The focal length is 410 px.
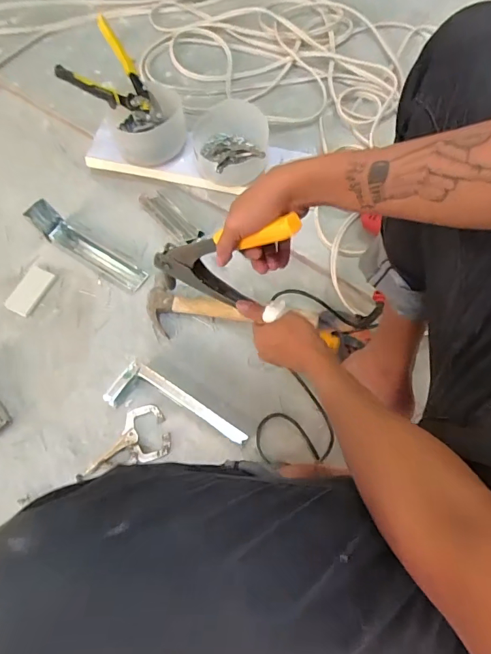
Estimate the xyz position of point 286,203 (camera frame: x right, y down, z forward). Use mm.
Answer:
(42, -126, 412)

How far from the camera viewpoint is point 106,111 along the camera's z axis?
0.849m

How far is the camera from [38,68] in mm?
900

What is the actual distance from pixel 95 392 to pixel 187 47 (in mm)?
796

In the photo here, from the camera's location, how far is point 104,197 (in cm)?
83.0

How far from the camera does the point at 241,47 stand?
0.943 metres

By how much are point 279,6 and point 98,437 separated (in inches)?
41.79

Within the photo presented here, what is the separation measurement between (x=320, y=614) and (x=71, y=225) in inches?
31.08

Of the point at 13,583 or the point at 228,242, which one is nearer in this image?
the point at 13,583

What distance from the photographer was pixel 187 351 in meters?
0.756

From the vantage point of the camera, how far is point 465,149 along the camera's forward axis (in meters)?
0.328

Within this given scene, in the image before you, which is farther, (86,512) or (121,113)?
(121,113)

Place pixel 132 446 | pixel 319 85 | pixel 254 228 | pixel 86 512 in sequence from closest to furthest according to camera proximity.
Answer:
1. pixel 86 512
2. pixel 254 228
3. pixel 132 446
4. pixel 319 85

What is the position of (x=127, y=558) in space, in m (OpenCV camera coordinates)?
(-0.062, 0.122, 0.214)

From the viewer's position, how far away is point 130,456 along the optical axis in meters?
0.665

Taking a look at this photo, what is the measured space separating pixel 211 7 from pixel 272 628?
1210 mm

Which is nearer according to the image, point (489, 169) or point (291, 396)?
point (489, 169)

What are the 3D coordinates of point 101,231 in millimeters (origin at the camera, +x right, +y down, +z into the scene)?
(-286, -190, 805)

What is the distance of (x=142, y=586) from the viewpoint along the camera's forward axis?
0.210 meters

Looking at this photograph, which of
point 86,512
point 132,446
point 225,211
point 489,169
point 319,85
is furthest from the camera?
point 319,85

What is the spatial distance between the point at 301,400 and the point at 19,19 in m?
1.064

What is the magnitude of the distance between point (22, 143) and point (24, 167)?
62mm

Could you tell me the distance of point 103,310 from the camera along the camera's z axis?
0.763 m
